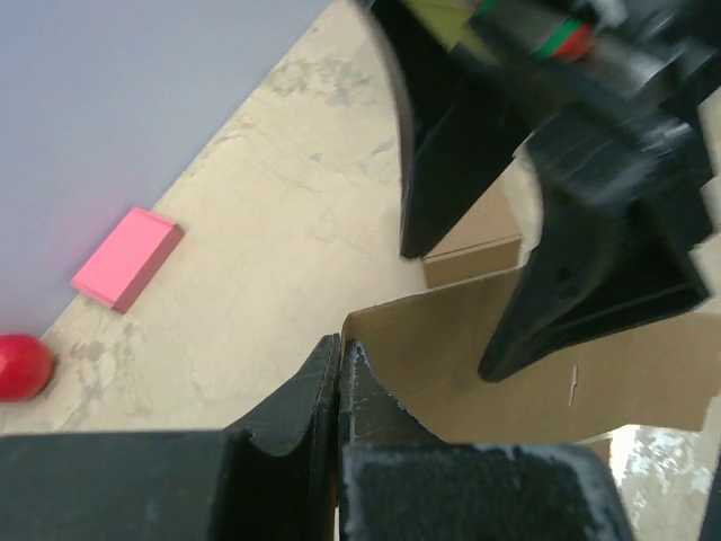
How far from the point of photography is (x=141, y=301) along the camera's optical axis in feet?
1.80

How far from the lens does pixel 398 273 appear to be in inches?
19.81

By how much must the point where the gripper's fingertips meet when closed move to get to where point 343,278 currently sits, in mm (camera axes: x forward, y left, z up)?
(364, 21, 19)

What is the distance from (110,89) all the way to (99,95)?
0.02 meters

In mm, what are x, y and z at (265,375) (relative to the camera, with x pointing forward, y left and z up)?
(474, 111, -110)

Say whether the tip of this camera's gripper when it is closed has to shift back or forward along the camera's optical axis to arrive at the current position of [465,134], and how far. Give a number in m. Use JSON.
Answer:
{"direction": "forward", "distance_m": 0.027}

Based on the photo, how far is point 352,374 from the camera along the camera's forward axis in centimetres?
10.6

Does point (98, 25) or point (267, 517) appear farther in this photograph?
point (98, 25)

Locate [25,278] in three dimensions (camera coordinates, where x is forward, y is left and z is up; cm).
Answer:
(50.9, 40.2, -0.6)

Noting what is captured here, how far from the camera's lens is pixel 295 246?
0.55 metres

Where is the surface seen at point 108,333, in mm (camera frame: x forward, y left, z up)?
(534, 318, -72)

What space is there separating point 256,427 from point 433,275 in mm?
398

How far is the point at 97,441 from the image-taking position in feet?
0.11

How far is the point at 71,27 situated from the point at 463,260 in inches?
18.72

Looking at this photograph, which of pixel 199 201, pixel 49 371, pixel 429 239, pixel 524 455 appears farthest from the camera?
pixel 199 201

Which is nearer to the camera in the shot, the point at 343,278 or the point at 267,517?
the point at 267,517

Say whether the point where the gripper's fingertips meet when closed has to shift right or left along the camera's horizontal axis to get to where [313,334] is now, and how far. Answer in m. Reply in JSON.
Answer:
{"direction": "left", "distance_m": 0.052}

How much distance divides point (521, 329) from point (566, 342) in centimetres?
2.3

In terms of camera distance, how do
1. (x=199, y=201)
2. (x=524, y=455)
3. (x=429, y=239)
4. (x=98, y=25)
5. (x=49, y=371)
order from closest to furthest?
(x=524, y=455) < (x=429, y=239) < (x=98, y=25) < (x=49, y=371) < (x=199, y=201)

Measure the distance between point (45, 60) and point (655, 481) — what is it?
70.3cm

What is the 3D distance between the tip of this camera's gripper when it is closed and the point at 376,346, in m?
0.02

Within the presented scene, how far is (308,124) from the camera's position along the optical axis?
0.64 m

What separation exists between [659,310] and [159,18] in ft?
2.02

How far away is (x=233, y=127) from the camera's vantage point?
666mm

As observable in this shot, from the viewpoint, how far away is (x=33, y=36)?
0.43 m

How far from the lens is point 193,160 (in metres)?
0.65

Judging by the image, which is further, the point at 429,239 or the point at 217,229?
the point at 217,229
